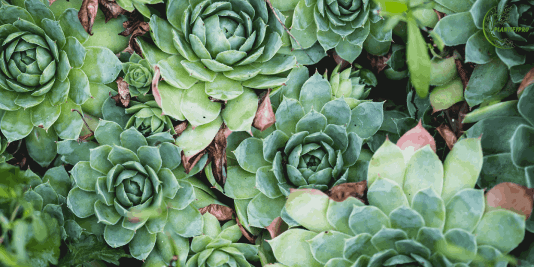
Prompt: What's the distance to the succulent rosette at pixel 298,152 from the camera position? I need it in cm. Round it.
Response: ~23cm

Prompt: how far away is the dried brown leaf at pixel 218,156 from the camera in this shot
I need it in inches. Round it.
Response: ~10in

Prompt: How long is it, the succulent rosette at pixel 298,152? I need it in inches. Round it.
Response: ~4in

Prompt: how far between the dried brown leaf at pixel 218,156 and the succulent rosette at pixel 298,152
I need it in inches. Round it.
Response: ~2in

